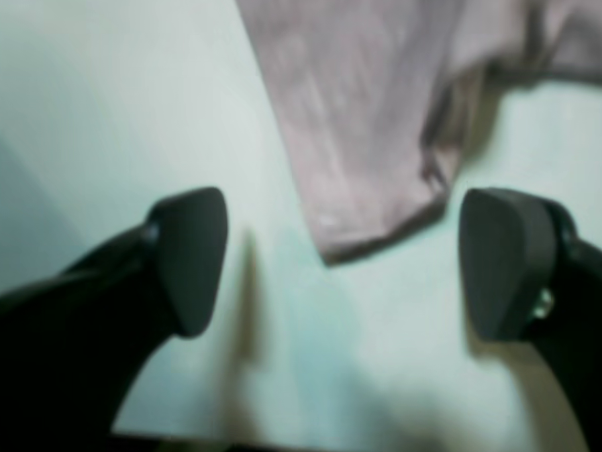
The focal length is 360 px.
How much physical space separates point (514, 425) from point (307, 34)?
0.152m

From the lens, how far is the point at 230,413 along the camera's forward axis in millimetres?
152

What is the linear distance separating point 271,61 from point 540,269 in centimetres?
11.4

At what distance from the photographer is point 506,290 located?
0.067m

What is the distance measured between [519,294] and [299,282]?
85mm

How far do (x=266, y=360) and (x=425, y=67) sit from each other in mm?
122

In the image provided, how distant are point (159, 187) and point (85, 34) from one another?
7.5 centimetres

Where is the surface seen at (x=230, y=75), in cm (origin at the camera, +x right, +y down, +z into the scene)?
(-2.6, -5.7, 14.3)

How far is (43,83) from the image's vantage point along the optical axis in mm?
179

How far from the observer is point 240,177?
14.4 cm

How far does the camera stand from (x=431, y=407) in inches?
4.74

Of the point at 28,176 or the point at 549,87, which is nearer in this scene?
the point at 549,87

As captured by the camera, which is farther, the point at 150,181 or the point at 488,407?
the point at 150,181

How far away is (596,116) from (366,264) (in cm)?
8.4

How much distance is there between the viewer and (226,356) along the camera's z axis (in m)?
0.151

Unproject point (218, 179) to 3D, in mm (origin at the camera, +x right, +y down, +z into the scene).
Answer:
(-32, -18, 148)

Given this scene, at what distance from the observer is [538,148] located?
4.06 inches

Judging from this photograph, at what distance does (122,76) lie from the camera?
0.162 meters

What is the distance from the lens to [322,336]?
0.135 meters

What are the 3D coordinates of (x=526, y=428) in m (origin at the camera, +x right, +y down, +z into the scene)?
(0.074, 0.067, 0.108)

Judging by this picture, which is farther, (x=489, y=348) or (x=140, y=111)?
(x=140, y=111)
